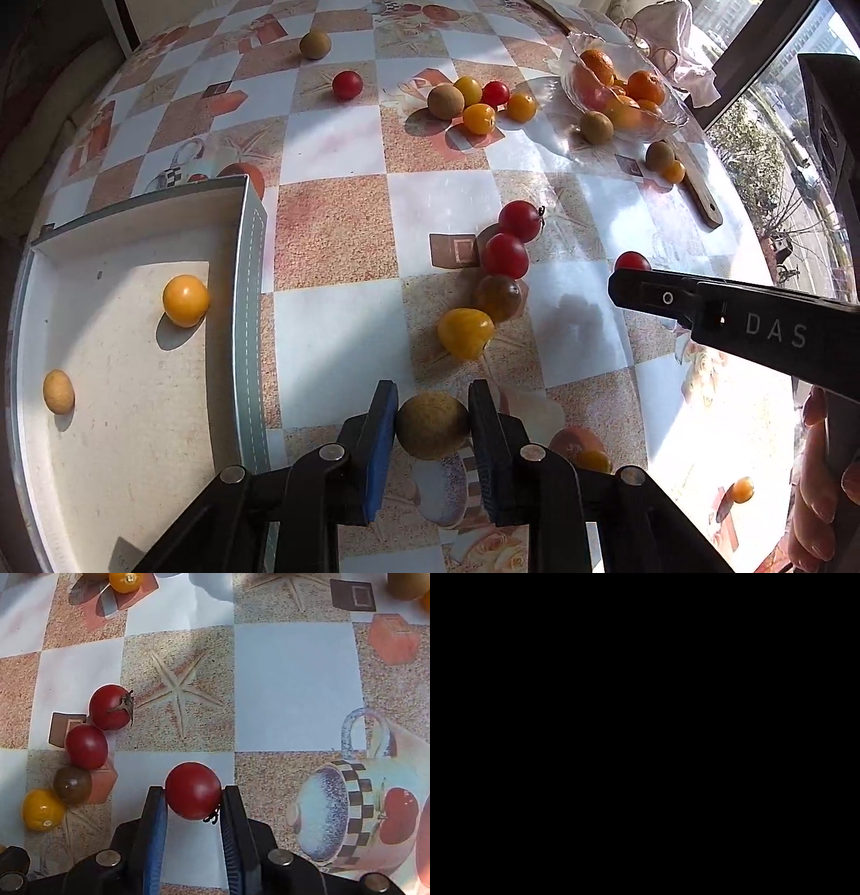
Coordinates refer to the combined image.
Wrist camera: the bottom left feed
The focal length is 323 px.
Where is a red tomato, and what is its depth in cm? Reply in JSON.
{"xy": [193, 789], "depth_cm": 12.0}
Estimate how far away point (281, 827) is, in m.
0.136
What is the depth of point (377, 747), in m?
0.132
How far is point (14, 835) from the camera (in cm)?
17.4
